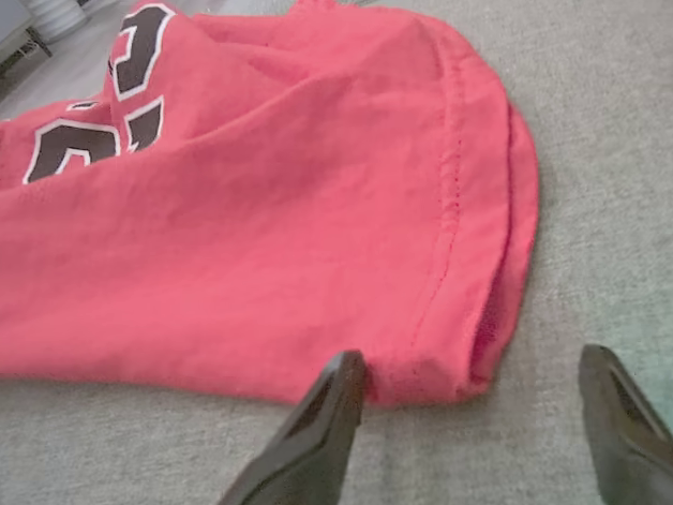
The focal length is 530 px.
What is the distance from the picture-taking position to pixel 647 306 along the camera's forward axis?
9.5 cm

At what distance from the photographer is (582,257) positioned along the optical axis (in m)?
0.110

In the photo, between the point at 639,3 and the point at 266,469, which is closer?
the point at 266,469

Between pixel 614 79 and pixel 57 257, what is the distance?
0.175 meters

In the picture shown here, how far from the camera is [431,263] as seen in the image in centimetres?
12.3

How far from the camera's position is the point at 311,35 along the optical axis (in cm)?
22.3

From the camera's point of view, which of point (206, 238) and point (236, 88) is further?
point (236, 88)

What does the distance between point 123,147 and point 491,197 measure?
16.0 centimetres

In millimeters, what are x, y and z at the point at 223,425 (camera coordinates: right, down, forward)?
(-26, 40, 127)

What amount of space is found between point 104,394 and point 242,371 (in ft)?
0.156

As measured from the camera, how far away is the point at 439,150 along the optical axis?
0.471ft

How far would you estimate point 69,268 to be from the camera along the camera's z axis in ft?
0.595

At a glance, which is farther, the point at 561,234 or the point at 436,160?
the point at 436,160

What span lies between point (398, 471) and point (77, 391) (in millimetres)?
102

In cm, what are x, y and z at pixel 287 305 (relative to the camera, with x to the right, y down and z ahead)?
(-1.1, 1.3, 13.4)

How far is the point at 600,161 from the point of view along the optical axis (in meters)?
0.127

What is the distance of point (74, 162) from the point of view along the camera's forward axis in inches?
9.99

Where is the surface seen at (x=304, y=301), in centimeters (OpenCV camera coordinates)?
(-0.7, 1.2, 13.3)

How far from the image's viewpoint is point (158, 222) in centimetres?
17.4

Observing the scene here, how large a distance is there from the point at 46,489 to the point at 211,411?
46 millimetres

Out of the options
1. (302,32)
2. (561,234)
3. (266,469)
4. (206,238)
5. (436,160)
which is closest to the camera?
(266,469)

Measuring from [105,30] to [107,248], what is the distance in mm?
2959

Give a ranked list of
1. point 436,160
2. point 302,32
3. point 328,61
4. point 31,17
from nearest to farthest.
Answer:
1. point 436,160
2. point 328,61
3. point 302,32
4. point 31,17
